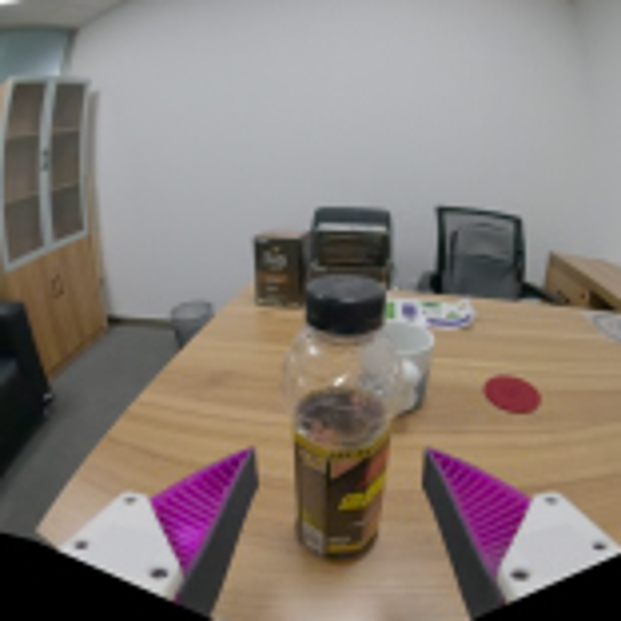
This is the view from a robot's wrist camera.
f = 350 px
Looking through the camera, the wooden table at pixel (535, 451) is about 13 inches away.
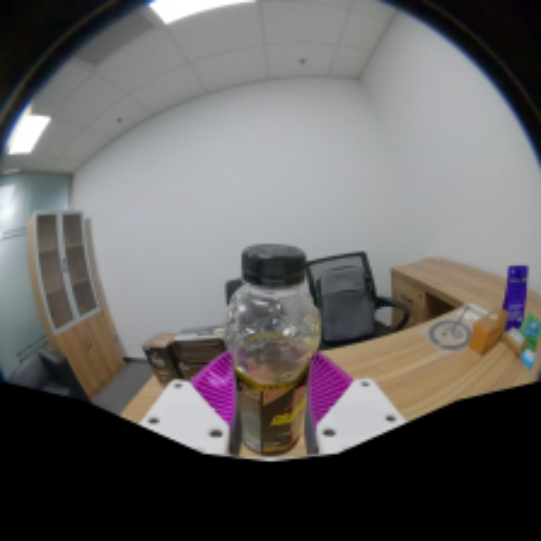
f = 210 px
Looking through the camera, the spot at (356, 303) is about 44 inches away.
